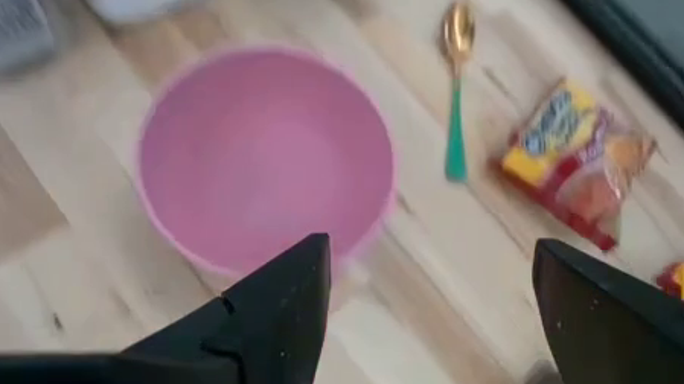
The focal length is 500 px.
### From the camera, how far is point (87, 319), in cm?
It's roughly 31.0cm from the lens.

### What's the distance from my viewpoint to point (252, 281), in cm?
It's roughly 8.3cm from the lens.

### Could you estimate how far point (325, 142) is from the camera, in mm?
Point (325, 142) sits about 354mm away.

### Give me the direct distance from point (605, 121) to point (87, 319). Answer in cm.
My estimate is 40.8cm.

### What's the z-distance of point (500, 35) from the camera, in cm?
46.9cm from the camera.

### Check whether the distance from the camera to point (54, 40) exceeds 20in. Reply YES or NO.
NO

